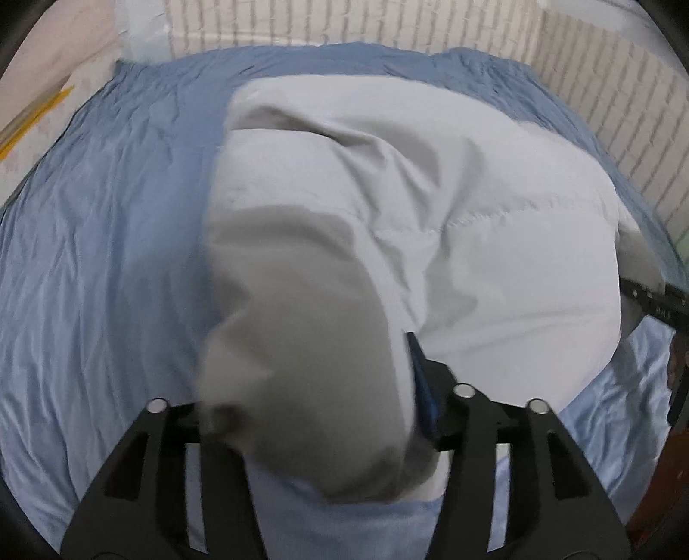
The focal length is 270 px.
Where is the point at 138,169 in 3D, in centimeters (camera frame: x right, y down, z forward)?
(-34.1, -18.0, 33.1)

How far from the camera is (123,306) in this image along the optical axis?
0.203 metres

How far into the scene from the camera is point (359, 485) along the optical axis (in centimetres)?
6.4

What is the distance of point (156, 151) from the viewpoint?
0.361 metres

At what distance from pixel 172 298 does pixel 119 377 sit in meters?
0.093

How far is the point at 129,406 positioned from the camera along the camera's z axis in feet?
0.509

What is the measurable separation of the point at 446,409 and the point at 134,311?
26.7 cm

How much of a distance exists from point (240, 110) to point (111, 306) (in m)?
0.226

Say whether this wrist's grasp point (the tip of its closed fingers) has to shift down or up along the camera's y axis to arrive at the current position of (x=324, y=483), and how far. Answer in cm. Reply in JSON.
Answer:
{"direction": "down", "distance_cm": 2.7}

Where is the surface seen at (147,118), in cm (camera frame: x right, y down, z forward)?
(-49.3, -40.0, 45.7)

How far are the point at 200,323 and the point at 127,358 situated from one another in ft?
0.273

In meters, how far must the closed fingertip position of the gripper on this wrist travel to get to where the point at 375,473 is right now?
0.070

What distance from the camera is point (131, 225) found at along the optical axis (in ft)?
0.856

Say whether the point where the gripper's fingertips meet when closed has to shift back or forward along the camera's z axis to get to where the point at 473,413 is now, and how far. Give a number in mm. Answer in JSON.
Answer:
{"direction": "back", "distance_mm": 69}

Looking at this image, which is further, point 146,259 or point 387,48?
point 387,48

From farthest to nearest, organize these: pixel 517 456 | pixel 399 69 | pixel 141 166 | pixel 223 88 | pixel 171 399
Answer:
pixel 399 69
pixel 223 88
pixel 141 166
pixel 171 399
pixel 517 456

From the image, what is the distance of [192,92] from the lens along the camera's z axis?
0.552 m

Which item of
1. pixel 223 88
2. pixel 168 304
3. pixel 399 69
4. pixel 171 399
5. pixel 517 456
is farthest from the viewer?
pixel 399 69

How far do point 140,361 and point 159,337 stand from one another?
0.030 metres

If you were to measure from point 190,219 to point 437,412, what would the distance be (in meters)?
0.304

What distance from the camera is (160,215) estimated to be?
10.72 inches

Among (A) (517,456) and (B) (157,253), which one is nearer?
(A) (517,456)

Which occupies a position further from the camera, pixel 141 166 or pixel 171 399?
pixel 141 166

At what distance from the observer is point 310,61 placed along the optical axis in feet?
2.631

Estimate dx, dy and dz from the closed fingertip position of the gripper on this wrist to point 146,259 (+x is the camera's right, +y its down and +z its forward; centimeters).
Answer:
(-21.0, -5.4, 10.5)

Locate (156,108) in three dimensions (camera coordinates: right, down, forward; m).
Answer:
(-0.505, -0.458, 0.494)

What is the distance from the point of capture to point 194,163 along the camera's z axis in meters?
0.335
